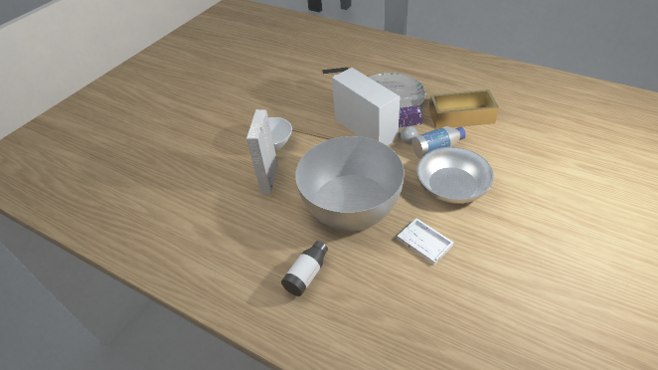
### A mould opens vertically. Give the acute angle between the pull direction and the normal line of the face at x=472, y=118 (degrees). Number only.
90

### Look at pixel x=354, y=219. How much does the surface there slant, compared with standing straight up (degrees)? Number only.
8

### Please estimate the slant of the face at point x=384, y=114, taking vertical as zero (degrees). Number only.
0

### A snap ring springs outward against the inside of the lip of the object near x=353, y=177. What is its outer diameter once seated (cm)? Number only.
21.9

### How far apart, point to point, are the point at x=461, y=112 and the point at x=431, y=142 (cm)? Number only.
14.0

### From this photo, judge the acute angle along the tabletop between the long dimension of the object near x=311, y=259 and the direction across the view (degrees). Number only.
59

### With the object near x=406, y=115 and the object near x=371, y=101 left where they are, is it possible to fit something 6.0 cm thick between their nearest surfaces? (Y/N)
N.

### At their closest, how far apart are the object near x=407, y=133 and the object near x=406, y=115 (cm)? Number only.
3.6

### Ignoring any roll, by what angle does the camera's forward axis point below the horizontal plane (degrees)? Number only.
46

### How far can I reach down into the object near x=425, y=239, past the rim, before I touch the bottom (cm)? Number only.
0.8

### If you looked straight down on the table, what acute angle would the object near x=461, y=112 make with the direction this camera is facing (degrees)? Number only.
90

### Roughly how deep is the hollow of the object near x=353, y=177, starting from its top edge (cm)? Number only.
9.2

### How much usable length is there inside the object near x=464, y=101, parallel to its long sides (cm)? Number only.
14.0

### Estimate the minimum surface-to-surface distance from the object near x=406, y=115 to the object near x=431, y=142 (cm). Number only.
7.2

